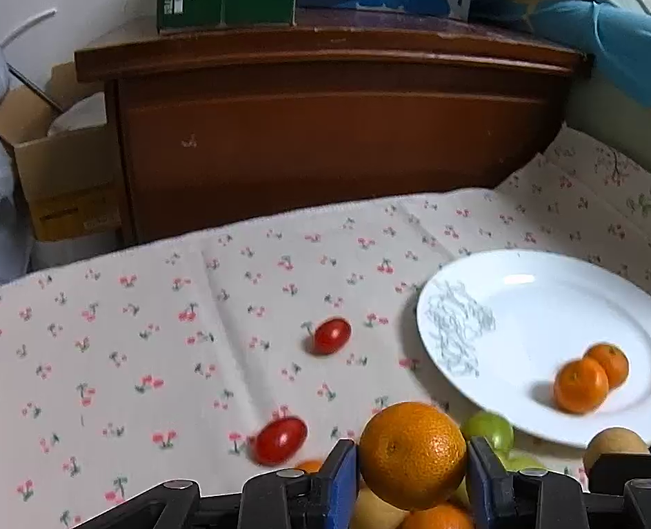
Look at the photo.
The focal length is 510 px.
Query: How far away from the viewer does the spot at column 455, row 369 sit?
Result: 28.8 cm.
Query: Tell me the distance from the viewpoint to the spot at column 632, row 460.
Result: 13.7 cm.
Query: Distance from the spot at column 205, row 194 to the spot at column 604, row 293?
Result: 36.2 cm.
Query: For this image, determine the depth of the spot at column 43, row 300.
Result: 35.5 cm.
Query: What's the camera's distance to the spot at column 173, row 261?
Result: 39.9 cm.
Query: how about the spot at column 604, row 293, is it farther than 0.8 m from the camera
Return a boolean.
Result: False
